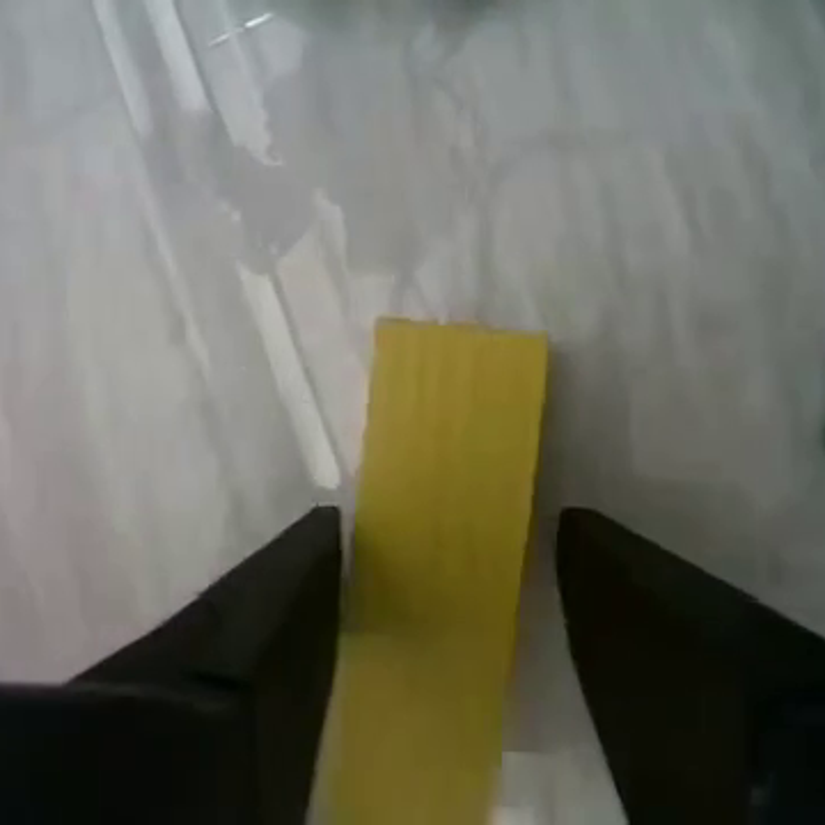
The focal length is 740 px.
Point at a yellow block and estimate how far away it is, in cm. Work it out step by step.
Pixel: (454, 415)
Endpoints: (352, 568), (518, 589)
Apparent size = √((518 − 352)² + (589 − 568)²) = 167 px
Real size ≈ 2.2 cm
Distance = focal length × real size / apparent size = 740 × 2.2 / 167 = 9.7 cm
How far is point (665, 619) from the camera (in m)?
0.072
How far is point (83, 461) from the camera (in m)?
0.127
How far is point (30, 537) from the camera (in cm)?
12.8
